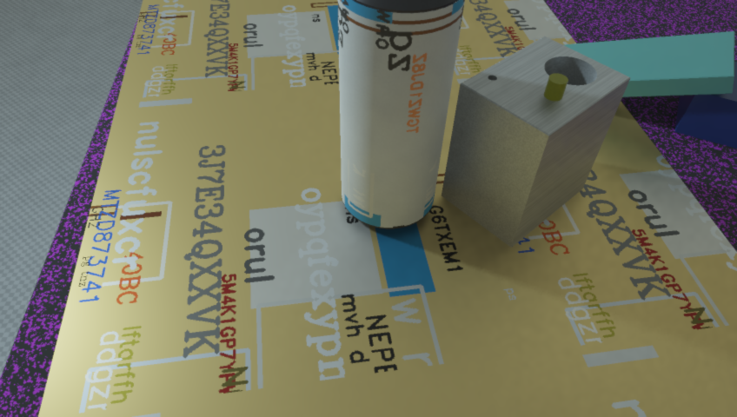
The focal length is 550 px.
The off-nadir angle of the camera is 43 deg.
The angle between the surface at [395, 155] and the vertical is 0 deg.
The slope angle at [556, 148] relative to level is 90 deg.
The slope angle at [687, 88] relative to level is 90 deg.
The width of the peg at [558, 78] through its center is 0.009 m.
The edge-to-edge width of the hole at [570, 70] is 0.026 m.
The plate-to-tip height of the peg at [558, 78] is 0.009 m.
